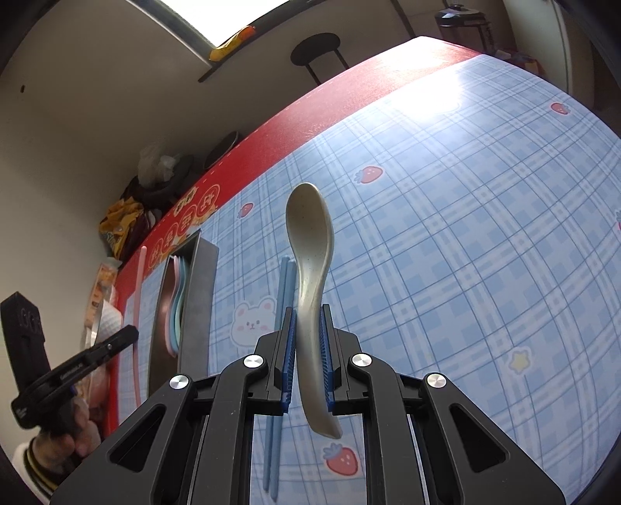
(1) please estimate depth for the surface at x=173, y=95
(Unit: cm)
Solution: 84.4 centimetres
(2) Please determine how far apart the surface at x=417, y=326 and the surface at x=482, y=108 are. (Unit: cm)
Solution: 24.7 centimetres
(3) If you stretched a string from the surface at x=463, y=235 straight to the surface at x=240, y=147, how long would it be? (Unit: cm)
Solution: 47.8 centimetres
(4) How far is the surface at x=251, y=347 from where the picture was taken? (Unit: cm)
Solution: 21.5 centimetres
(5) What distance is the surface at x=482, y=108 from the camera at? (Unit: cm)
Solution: 17.3 centimetres
